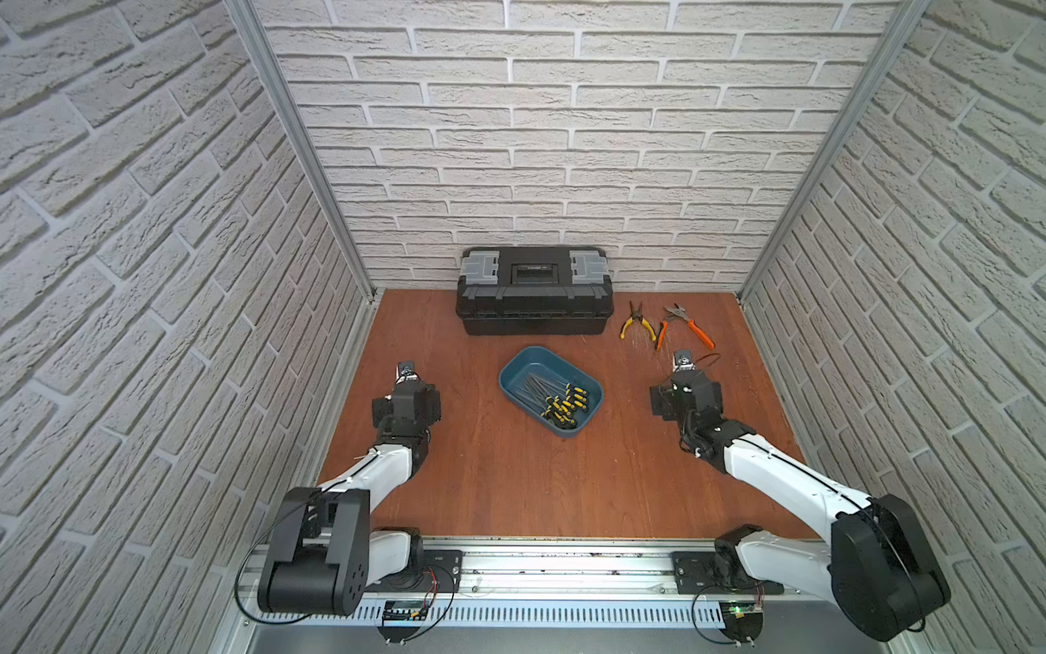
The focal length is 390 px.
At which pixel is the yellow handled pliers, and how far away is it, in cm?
(638, 315), 118.0 cm
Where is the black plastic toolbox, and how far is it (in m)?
(502, 291), 0.994 m
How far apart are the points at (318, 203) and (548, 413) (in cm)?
77.6
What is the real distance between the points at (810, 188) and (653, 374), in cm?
58.8
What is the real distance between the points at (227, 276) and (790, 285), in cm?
127.2
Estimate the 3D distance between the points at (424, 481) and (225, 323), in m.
0.488
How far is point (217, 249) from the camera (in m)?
0.666
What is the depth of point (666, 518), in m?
0.822
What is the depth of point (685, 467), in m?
0.892
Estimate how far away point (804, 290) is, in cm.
100.3
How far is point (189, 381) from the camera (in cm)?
62.3
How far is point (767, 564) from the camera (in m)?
0.593
